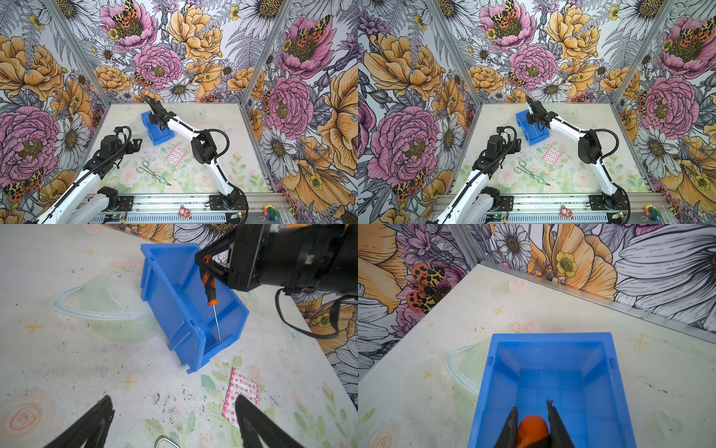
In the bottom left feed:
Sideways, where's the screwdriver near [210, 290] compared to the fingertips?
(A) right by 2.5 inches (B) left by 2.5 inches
A
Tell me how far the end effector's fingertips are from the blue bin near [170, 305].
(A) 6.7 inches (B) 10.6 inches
A
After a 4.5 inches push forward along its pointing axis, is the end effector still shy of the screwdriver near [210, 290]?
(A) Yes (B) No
A
